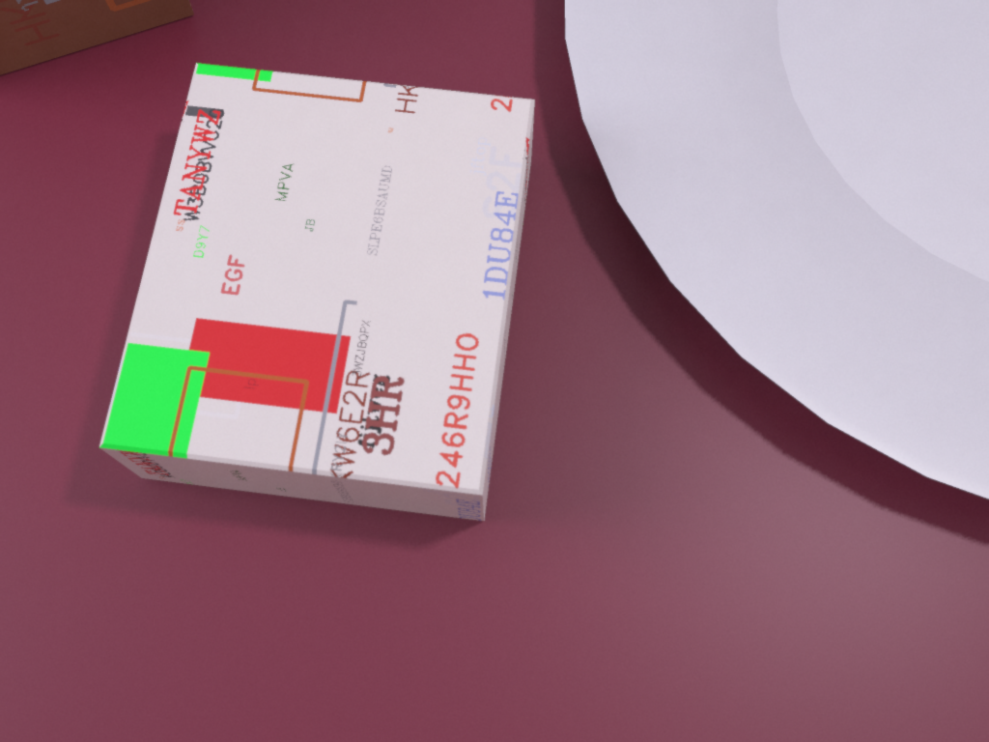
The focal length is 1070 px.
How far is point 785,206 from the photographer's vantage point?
0.25 metres

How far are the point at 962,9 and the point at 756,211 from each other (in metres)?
0.08

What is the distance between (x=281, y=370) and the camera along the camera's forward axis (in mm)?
214

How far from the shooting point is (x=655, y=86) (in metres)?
0.25

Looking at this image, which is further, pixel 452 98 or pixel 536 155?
pixel 536 155

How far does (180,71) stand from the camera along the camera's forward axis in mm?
270

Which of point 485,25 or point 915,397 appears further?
point 485,25

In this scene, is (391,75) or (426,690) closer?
(426,690)

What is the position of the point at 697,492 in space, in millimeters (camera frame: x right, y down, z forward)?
(45, 27, 235)

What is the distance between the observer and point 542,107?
26.6 cm

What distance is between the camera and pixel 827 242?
0.24 m

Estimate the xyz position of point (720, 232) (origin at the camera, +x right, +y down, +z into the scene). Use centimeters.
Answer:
(5.1, -3.1, 24.0)

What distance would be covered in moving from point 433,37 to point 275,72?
0.05 meters

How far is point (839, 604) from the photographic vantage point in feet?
0.74

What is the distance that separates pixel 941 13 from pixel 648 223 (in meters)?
0.10

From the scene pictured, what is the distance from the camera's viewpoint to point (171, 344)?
0.22 metres

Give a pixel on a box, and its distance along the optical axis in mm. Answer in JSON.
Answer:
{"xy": [327, 293], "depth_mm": 220}
